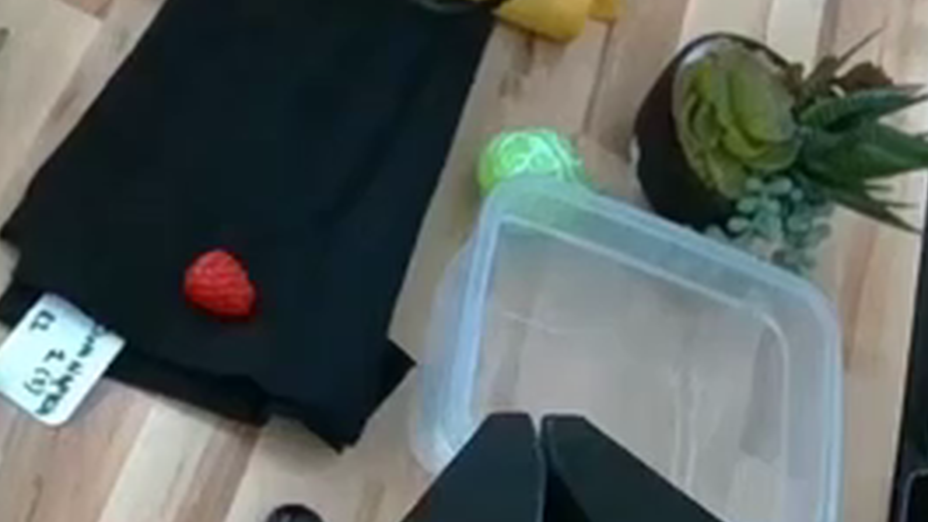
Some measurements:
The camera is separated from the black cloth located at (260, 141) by 19.5 inches.
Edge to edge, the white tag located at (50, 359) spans 1.4 inches.
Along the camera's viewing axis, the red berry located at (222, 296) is 17.8 inches out.
